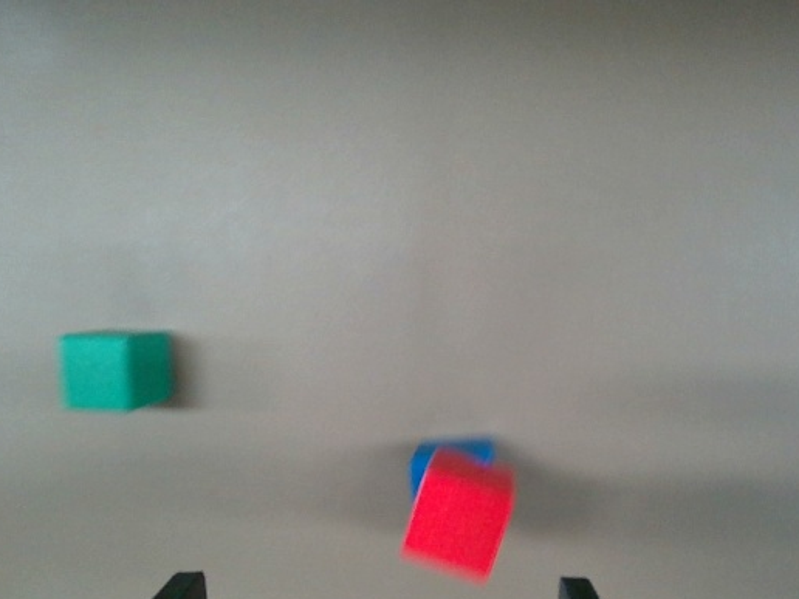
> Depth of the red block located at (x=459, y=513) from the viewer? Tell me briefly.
The red block located at (x=459, y=513) has a depth from the camera of 0.317 m.
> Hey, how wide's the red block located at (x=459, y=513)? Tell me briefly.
The red block located at (x=459, y=513) is approximately 0.051 m in width.
